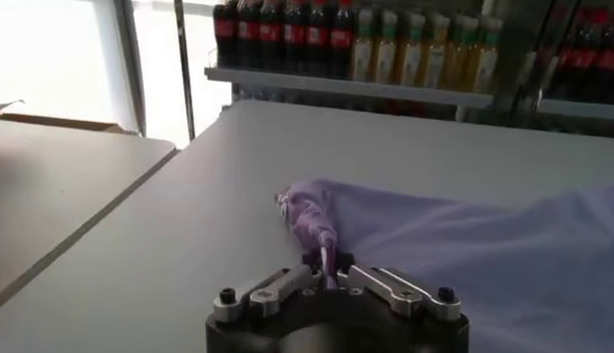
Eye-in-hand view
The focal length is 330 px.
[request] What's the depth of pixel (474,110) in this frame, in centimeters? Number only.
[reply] 105.7
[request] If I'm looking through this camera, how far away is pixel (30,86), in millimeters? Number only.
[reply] 1966
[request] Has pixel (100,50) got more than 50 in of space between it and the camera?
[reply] yes
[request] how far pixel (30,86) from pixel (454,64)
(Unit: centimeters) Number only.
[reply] 234.3
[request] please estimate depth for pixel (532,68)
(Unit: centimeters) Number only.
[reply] 87.3
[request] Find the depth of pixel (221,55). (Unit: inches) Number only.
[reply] 40.8
